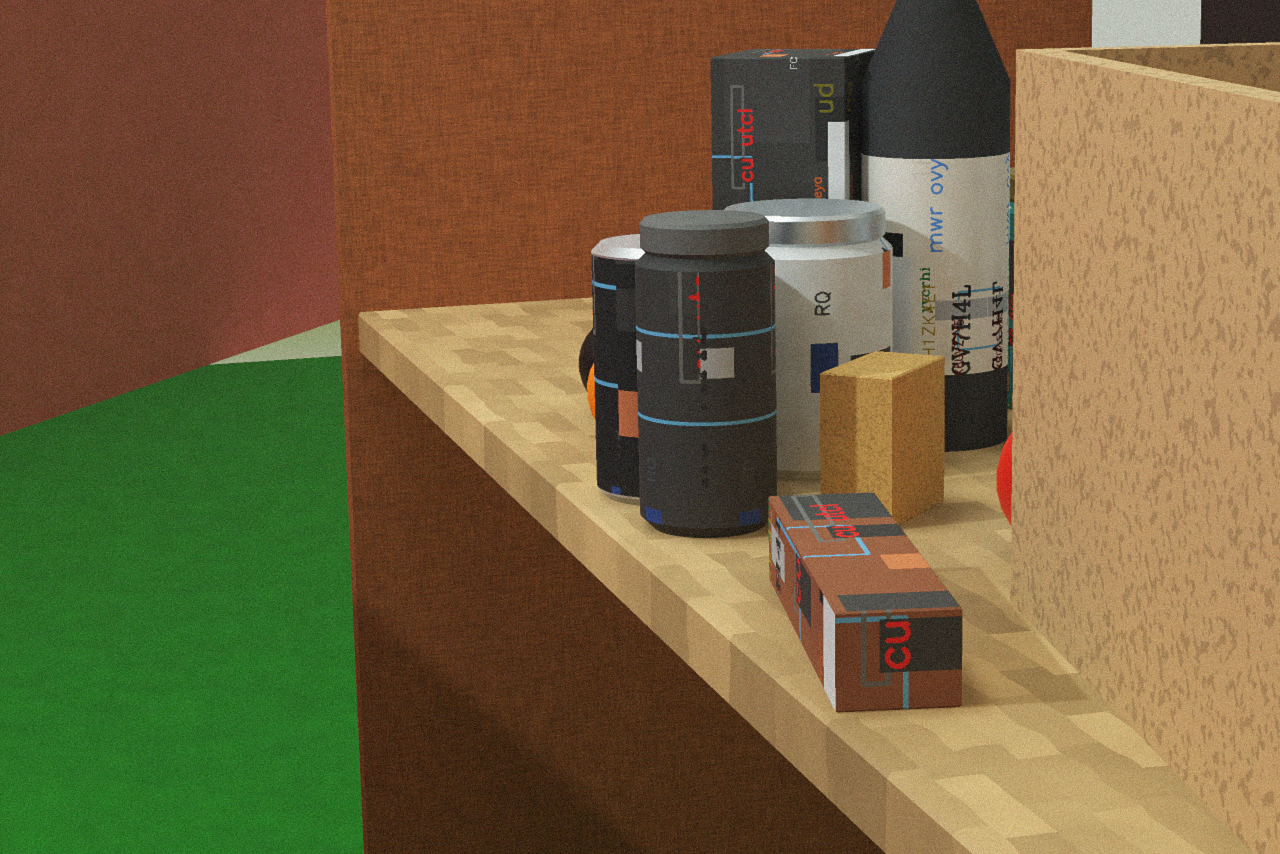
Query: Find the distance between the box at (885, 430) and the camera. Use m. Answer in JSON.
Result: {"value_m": 1.12}
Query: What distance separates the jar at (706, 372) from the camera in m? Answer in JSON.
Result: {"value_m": 1.10}
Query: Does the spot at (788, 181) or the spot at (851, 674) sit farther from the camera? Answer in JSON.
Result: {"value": "spot at (788, 181)"}
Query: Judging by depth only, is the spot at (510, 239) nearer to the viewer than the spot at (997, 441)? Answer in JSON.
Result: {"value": false}
